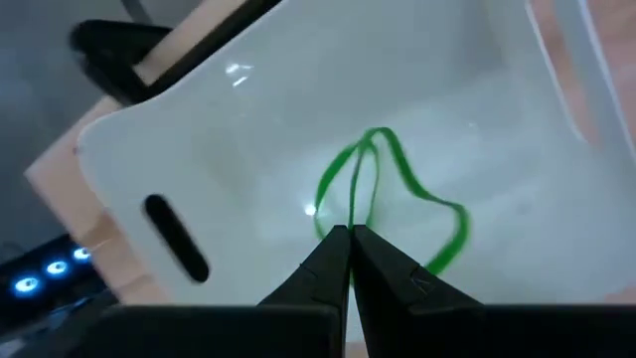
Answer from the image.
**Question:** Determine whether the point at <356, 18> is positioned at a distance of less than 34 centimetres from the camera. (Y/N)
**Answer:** Y

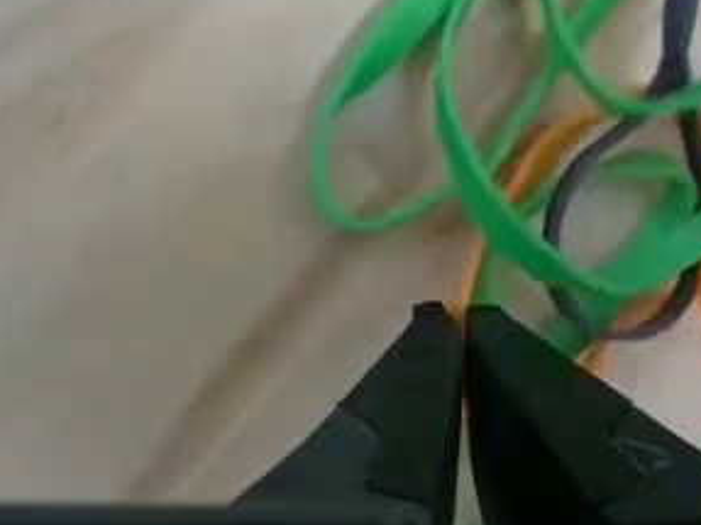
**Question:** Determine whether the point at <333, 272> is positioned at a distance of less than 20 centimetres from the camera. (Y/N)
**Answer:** Y

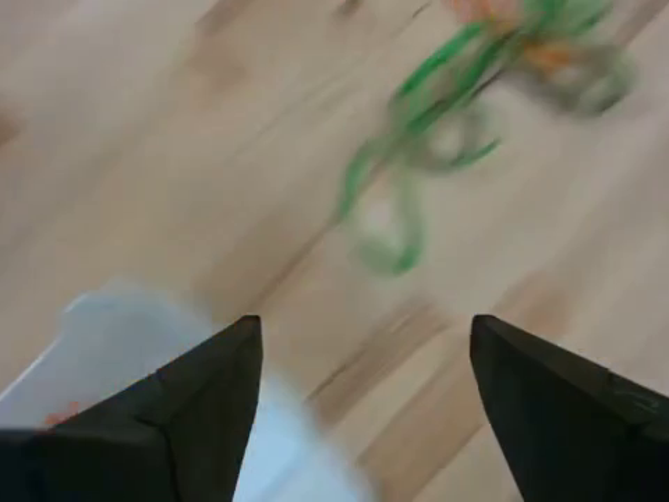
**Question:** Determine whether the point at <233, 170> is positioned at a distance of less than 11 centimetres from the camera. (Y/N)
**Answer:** N

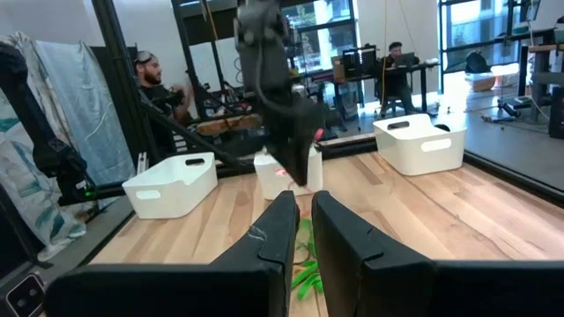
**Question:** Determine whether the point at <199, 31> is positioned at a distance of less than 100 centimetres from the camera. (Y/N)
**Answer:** N

